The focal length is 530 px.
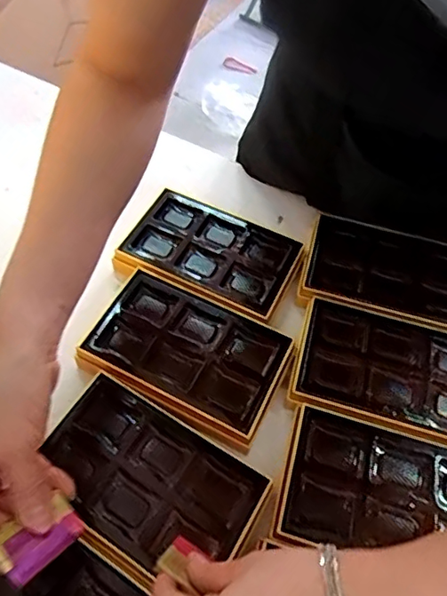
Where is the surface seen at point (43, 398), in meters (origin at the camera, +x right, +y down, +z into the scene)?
(-0.102, 0.057, 0.307)

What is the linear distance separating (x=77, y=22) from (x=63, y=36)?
75 millimetres

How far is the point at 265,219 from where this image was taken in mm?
606

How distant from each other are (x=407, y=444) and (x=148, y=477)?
0.20 meters

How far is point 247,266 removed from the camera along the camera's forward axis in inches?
20.69

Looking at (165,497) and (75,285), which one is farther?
(165,497)

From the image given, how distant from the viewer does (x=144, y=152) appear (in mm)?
387

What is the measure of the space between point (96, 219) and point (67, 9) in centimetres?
139.2

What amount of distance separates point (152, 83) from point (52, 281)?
0.518ft

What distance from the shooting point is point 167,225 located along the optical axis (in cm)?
54.7

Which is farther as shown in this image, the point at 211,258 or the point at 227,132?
the point at 227,132

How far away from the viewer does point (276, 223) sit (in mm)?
599

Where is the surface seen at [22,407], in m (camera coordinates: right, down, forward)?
(-0.111, 0.060, 0.298)

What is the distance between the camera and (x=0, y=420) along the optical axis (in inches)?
11.54

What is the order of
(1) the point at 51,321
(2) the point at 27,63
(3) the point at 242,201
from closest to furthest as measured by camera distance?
(1) the point at 51,321
(3) the point at 242,201
(2) the point at 27,63

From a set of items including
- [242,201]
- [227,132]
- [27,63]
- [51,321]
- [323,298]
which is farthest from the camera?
[227,132]

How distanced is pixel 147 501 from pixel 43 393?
0.14 metres

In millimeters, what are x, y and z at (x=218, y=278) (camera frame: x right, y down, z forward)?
(-5, -20, 516)

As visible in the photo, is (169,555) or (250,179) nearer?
(169,555)

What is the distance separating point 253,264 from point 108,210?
0.20 meters

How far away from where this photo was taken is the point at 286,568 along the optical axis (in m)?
0.29

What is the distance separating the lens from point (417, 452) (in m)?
0.44

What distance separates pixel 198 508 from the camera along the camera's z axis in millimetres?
405
